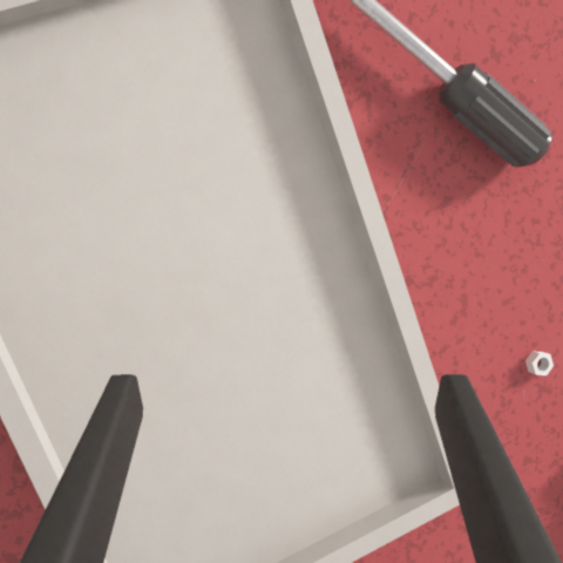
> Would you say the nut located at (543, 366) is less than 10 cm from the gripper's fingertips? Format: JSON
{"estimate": false}
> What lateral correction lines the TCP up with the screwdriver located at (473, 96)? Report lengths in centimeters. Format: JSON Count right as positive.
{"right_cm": 7.1}
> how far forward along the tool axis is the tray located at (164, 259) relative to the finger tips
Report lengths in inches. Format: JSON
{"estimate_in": 3.4}
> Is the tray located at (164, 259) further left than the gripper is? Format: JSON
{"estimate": true}
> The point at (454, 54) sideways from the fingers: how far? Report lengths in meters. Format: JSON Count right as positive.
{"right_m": 0.069}
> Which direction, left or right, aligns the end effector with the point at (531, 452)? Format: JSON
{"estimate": "right"}
